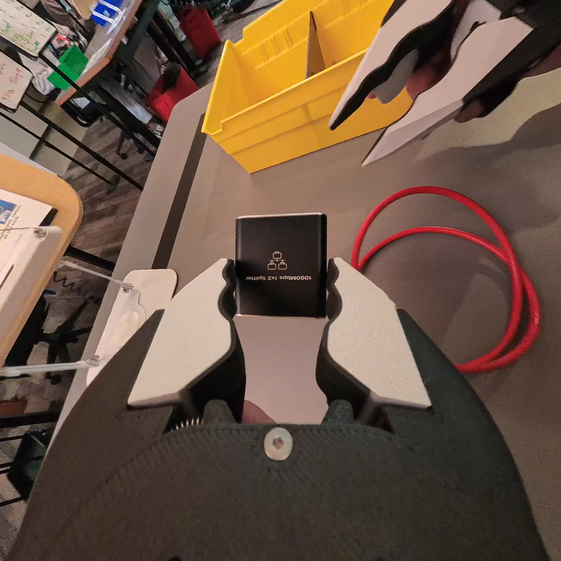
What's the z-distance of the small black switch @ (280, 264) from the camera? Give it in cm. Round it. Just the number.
13
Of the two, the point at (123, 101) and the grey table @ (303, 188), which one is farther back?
point at (123, 101)
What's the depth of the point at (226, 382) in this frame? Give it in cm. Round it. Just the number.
7
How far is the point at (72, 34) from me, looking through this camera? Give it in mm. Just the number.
1982
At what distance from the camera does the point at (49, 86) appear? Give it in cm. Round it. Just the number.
195
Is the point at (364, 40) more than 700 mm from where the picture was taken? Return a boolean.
false
